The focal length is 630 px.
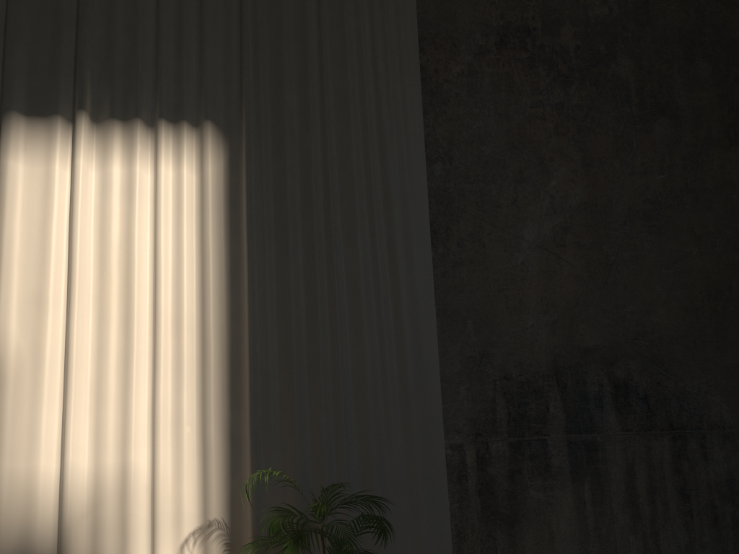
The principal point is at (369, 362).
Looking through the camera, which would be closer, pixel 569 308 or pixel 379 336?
pixel 379 336

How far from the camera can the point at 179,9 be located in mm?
5652

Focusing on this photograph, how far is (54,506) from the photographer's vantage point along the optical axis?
482 cm

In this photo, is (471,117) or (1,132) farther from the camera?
(471,117)

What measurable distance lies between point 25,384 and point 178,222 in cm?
176

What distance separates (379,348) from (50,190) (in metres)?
3.00

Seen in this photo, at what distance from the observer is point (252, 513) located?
4.92 m

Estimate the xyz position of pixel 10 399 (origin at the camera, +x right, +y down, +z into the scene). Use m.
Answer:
(-2.76, 0.28, 4.87)

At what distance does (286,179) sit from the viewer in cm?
551

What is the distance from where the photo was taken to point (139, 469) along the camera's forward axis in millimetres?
4932

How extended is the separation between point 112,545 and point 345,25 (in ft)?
16.1

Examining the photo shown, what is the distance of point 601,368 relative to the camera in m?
5.83

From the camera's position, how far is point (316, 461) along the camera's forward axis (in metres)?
5.14

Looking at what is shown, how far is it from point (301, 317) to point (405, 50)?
2.76 metres

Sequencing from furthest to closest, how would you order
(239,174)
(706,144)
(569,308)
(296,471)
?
(706,144) > (569,308) > (239,174) > (296,471)

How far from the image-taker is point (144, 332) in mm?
5164

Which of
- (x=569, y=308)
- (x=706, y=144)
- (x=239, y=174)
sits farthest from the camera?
(x=706, y=144)

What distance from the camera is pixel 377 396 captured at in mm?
5312

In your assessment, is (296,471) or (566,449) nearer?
(296,471)

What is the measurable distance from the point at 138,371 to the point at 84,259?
1.02 metres

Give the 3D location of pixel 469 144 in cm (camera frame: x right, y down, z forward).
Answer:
(95, -208, 603)

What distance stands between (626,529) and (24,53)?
21.7 ft

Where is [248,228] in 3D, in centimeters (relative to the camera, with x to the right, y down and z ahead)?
(-101, -113, 532)
